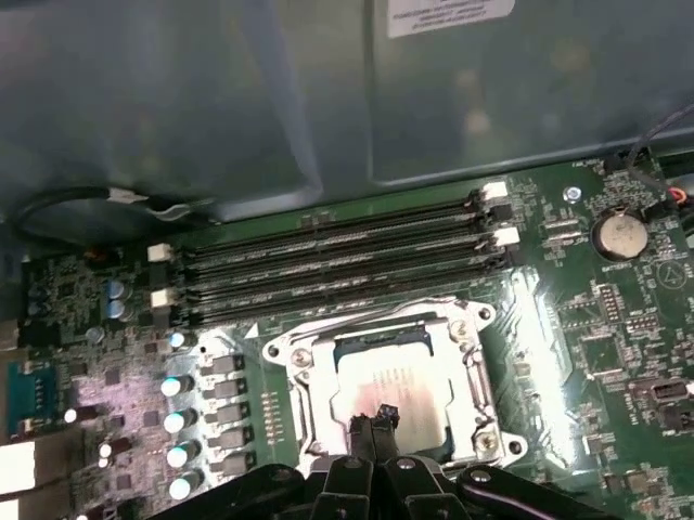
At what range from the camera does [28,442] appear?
162mm

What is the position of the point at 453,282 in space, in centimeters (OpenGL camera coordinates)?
(4.8, -0.7, -19.2)

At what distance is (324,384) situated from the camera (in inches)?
7.18

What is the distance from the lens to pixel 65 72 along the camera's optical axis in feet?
0.315

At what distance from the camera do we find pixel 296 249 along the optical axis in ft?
0.650

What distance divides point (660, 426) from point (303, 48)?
0.653ft

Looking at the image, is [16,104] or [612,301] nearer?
[16,104]

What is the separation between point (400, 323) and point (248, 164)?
91 millimetres

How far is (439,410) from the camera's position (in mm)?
176

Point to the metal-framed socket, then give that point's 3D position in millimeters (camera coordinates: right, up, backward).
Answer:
(468,326), at (53, -26, -183)

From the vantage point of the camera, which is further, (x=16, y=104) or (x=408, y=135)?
(x=408, y=135)

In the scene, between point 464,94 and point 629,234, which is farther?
point 629,234

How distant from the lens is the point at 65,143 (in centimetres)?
12.6

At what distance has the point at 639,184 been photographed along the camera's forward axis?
0.645ft

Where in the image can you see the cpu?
(396, 381)

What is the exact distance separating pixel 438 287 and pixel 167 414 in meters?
0.133

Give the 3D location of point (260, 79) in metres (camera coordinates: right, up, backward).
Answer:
(-0.022, 0.049, -0.112)

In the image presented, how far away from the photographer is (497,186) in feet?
0.596

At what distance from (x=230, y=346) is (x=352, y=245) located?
7.2 centimetres
